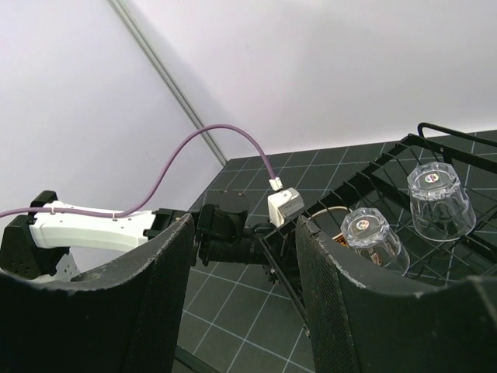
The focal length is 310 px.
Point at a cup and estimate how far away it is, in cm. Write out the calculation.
Pixel: (444, 217)
Endpoints: (425, 164), (451, 240)
Size in pixels = √((451 - 425)² + (240 - 164)²) = 80 px
True size ≈ 8.9 cm
Depth = focal length × true size / size in pixels = 310 × 8.9 / 80 = 34.5 cm
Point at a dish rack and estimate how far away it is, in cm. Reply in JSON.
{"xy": [439, 263], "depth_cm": 52.1}
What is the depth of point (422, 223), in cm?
34.8
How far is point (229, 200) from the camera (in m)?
0.45
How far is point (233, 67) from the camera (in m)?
0.97
